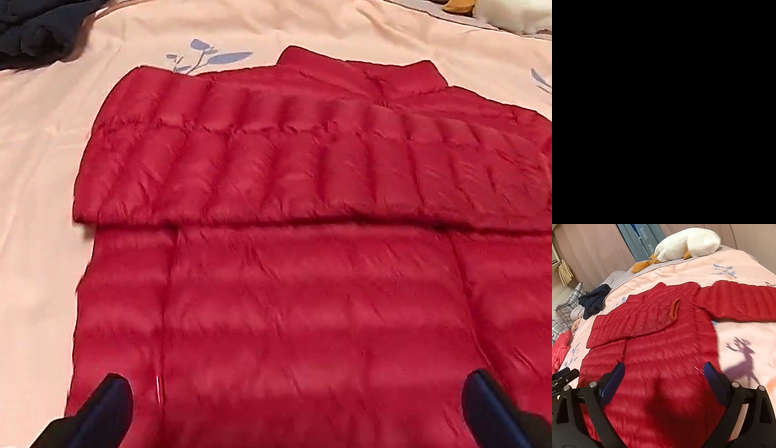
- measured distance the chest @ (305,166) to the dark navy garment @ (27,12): 21.0 in
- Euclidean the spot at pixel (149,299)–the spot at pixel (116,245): 2.1 in
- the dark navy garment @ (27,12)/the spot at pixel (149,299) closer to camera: The spot at pixel (149,299)
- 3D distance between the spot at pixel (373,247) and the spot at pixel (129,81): 9.7 in
